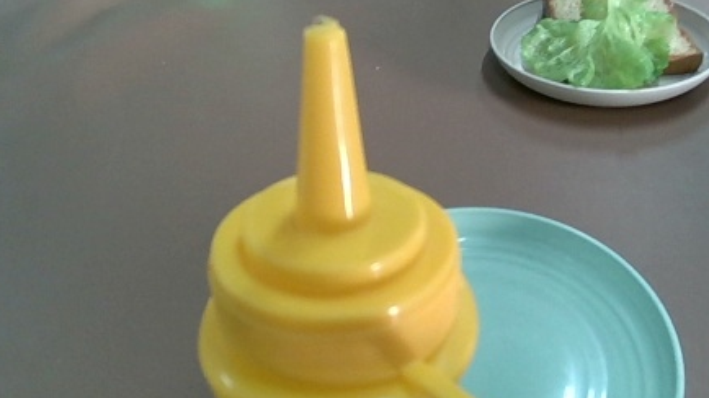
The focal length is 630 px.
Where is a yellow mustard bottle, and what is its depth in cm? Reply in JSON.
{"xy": [337, 279], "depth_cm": 8.4}
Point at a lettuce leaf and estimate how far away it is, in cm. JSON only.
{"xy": [616, 49], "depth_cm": 49.9}
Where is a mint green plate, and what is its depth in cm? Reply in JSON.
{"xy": [577, 361], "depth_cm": 32.6}
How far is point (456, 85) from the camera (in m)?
0.555
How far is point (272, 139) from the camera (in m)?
0.512
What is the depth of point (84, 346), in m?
0.363
